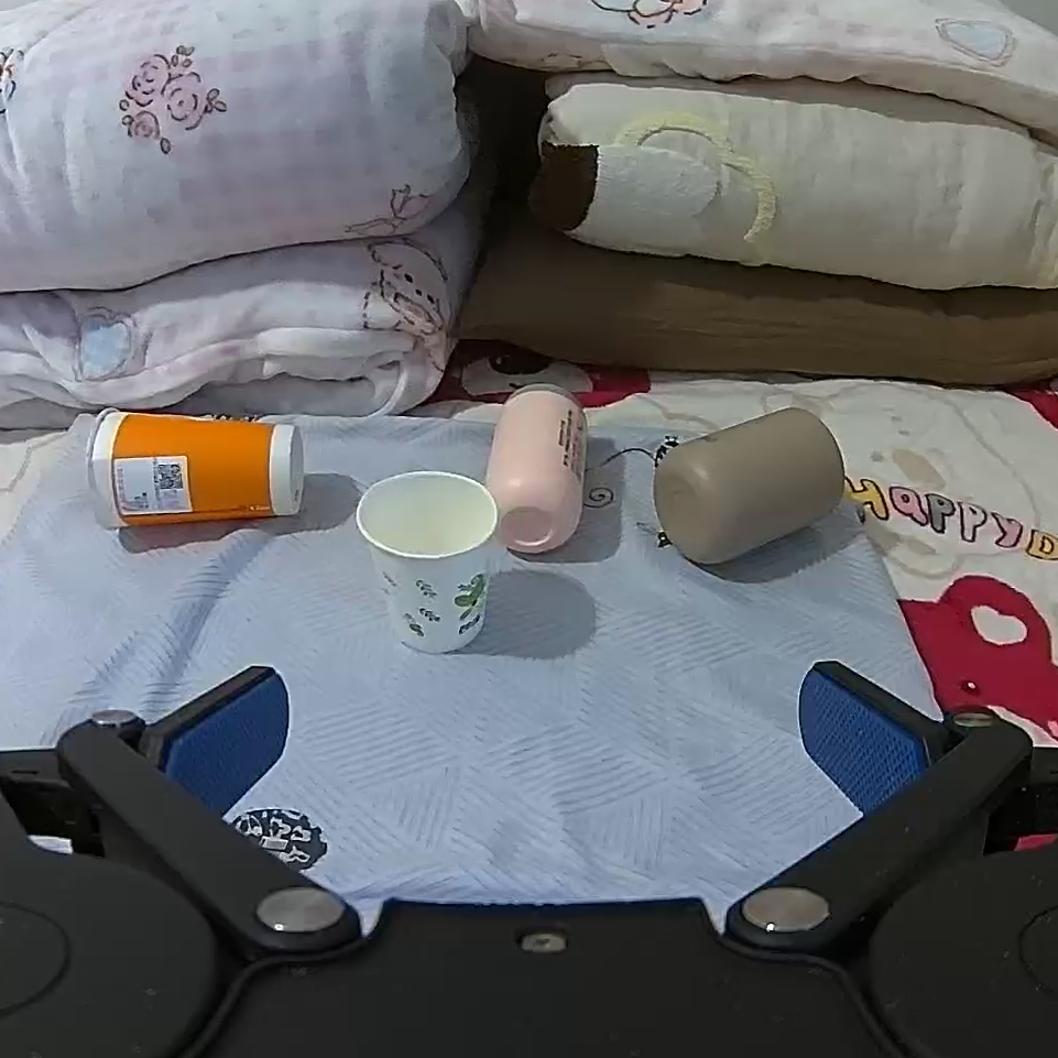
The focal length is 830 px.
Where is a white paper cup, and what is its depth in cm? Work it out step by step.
Position in the image: (425, 525)
Edge pixels: (412, 473), (469, 640)
Size in pixels = sqrt((469 - 412)**2 + (640 - 473)**2) = 176 px
Physical size ~ 9.6 cm
Distance from the camera = focal length * physical size / size in pixels = 830 * 9.6 / 176 = 45.3 cm
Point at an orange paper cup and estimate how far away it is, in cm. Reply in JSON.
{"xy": [155, 466], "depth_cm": 48.3}
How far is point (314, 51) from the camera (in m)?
0.484
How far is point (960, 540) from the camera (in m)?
0.556
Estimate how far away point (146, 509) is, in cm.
49.0
